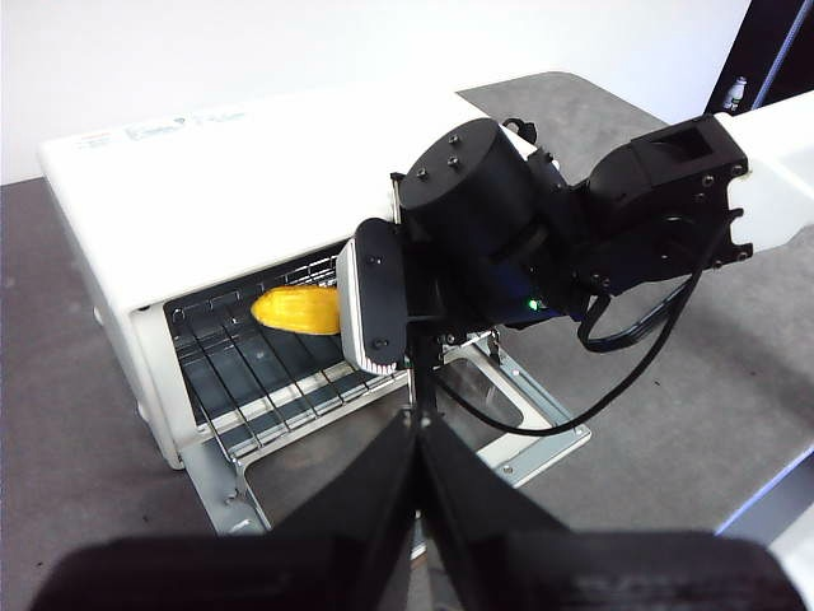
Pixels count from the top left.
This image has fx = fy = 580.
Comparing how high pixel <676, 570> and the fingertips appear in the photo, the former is lower.
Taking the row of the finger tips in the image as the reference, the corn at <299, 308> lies above it.
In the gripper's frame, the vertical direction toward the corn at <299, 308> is down.
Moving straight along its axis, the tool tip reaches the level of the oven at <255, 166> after 13.2 in.
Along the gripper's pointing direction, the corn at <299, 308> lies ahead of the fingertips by 8.7 in.
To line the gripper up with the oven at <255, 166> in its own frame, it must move 0.7 in up.
